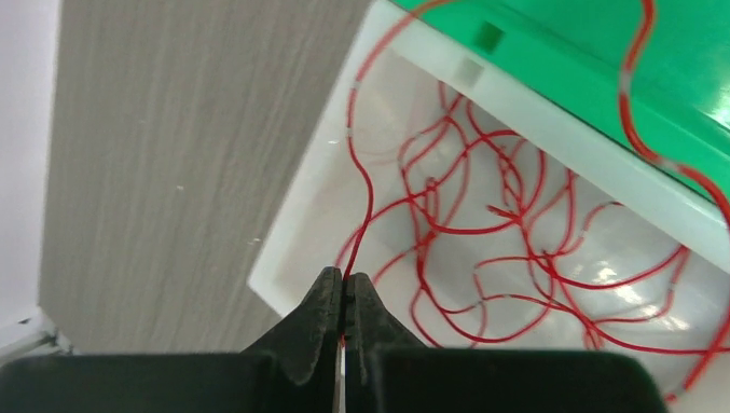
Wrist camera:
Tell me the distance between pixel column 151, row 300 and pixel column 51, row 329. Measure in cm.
About 26.0 cm

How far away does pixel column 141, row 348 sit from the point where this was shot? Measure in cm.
About 40.2 cm

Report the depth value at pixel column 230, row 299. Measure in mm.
About 322 mm

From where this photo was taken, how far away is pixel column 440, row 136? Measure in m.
About 0.209 m

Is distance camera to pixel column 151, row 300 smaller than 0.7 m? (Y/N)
Y

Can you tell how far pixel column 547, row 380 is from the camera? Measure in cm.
About 3.4 cm

